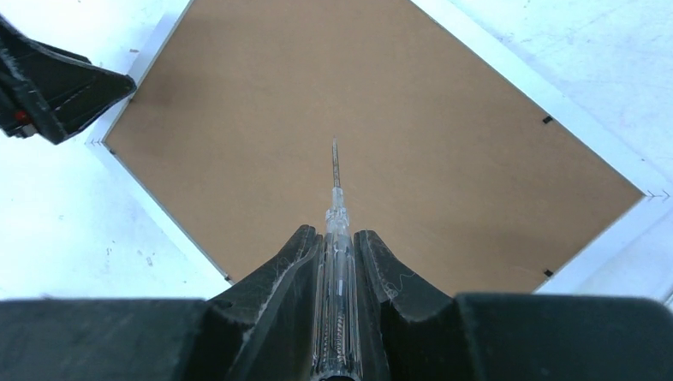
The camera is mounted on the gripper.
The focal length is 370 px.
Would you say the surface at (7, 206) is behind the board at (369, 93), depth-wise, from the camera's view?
yes

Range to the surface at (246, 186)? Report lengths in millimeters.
367mm

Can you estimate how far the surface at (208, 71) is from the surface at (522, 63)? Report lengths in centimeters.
28.8cm

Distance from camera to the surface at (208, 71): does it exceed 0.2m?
yes

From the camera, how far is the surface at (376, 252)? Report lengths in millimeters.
110mm

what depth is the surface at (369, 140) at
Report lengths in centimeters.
33.0cm

